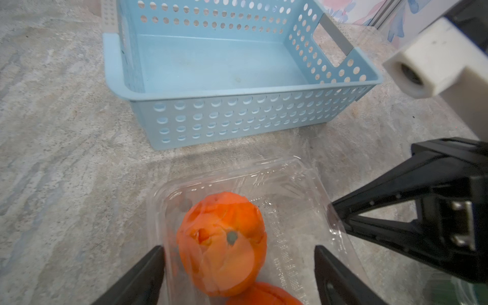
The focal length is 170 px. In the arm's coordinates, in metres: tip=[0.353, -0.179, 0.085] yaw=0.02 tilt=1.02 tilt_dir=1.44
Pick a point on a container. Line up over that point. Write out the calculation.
Container: pixel (290, 211)
Going straight down, the gripper lands at: (221, 255)
Offset right in the image ≈ 0.078 m
Offset up in the image ≈ 0.042 m
Image right, in the arm's axes = (cos(yaw), sin(yaw)) = (cos(0.02), sin(0.02)) = (1.000, 0.020)
Image up, in the arm's axes = (-sin(yaw), cos(yaw)) = (-0.020, 1.000)
Move = offset right × image right + offset up × image up = 0.078 × (1.000, 0.020) + 0.042 × (-0.020, 1.000) = (0.077, 0.044) m
Goal = tip + move = (0.353, -0.179) + (0.077, 0.044) = (0.430, -0.135) m
Length of the move = √(0.077² + 0.044²) = 0.089 m
Lined up to begin with (within 0.02 m)? 0.089 ≥ 0.02, so no
